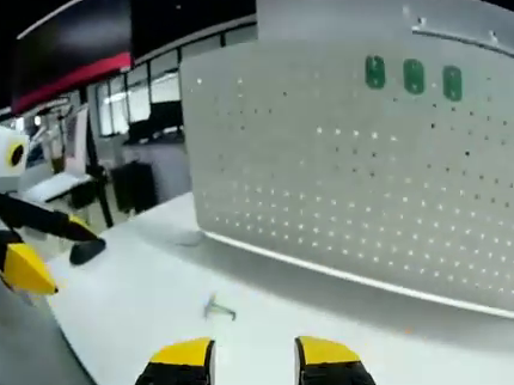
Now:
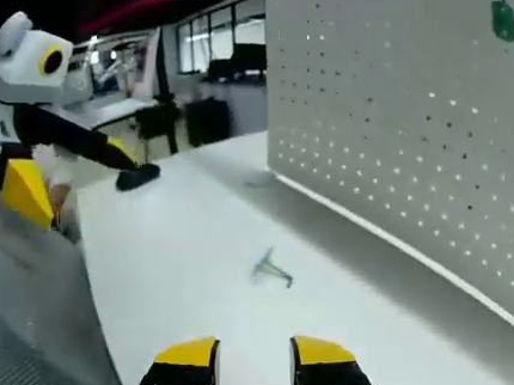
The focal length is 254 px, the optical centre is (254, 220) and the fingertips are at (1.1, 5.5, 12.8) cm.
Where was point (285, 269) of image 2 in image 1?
[229, 306]
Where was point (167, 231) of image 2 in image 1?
[126, 294]
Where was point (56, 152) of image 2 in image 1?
[27, 233]
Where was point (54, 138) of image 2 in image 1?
[24, 221]
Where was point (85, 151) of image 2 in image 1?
[52, 229]
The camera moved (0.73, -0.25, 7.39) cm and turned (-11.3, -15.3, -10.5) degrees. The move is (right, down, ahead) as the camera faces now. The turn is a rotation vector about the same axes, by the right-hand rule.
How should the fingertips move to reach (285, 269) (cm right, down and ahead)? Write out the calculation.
Match in image 1: (229, 306)
Lens distortion: too large to triangulate
Depth by eye ≈ 28.6 cm
Right of the camera = (x - centre x) * depth / focal length = (285 - 254) * 28.6 / 254 = 3.5 cm
Down from the camera = (y - centre y) * depth / focal length = (269 - 220) * 28.6 / 254 = 5.5 cm
Offset = (right, down, depth) - fingertips = (3.5, 5.5, 28.6) - (1.1, 5.5, 12.8) = (2.4, 0.0, 15.8) cm
Would the fingertips close on that exact spot? no
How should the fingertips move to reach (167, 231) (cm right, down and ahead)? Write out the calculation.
Match in image 1: (126, 294)
Lens distortion: too large to triangulate
Depth by eye ≈ 34.5 cm
Right of the camera ≈ -12.3 cm
Down from the camera ≈ 1.6 cm
Offset = (right, down, depth) - fingertips = (-12.3, 1.6, 34.5) - (1.1, 5.5, 12.8) = (-13.4, -3.9, 21.7) cm
Would the fingertips close on that exact spot? no
